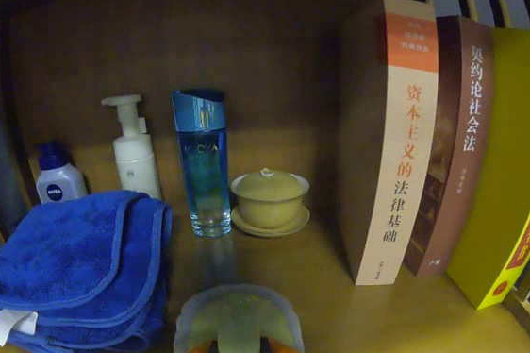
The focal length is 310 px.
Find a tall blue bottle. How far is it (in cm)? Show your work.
Pixel: (202, 161)
Opposite edges: (181, 165), (227, 161)
Size in pixels = √((227 − 181)² + (165 − 161)²) = 46 px
Actual size ≈ 4.9 cm
Distance = focal length × actual size ÷ size in pixels = 310 × 4.9 ÷ 46 = 33.0 cm
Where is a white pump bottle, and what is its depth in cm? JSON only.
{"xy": [133, 150], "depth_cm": 32.4}
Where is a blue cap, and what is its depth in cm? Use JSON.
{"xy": [51, 156], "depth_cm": 32.0}
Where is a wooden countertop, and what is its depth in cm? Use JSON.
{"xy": [408, 338], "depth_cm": 20.3}
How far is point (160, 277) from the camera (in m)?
0.235
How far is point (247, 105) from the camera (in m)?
0.339
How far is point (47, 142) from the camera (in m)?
0.342
